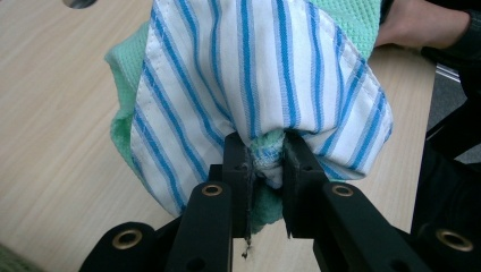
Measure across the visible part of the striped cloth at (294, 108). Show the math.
Real span ≈ 10.4 cm
Edges: (134, 108), (389, 108)
Span in pixels = 389 - 134 = 255 px
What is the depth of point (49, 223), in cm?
23.8
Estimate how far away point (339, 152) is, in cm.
9.7
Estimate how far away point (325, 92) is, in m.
0.088
